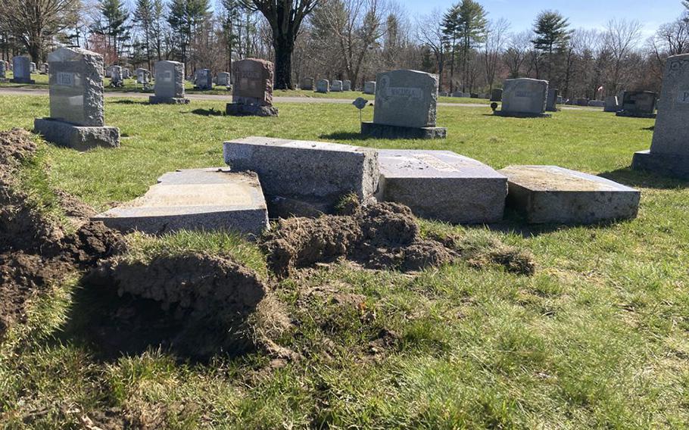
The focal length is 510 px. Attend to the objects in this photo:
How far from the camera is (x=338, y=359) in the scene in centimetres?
238

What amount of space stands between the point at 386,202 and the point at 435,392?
225 centimetres

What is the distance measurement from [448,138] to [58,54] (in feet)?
25.4

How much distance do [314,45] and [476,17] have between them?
24254 mm

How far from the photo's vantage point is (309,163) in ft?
14.1

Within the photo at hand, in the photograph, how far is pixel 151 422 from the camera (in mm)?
1953

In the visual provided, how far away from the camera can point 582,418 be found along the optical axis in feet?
6.63

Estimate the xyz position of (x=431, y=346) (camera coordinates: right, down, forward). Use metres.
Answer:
(0.44, 0.66, 2.53)

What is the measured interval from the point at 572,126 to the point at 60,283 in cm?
1746

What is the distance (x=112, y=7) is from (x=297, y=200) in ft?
242

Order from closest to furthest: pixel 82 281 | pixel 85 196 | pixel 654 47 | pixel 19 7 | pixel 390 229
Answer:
pixel 82 281, pixel 390 229, pixel 85 196, pixel 19 7, pixel 654 47

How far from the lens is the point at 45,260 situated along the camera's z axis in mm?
2699

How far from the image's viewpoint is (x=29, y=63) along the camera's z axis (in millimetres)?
27859

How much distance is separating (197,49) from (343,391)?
218 ft

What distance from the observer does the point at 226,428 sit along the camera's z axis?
195 centimetres

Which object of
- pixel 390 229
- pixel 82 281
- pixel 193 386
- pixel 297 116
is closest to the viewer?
pixel 193 386

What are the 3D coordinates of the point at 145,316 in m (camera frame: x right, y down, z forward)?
(-1.01, 0.52, 2.59)

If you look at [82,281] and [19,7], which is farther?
[19,7]

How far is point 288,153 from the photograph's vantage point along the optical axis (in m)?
4.33

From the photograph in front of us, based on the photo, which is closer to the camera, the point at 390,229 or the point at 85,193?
the point at 390,229

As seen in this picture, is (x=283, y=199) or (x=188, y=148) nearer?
(x=283, y=199)

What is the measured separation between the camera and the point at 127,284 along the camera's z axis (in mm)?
2604

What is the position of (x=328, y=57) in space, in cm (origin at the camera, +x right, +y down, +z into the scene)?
(-159, -1615, 5188)
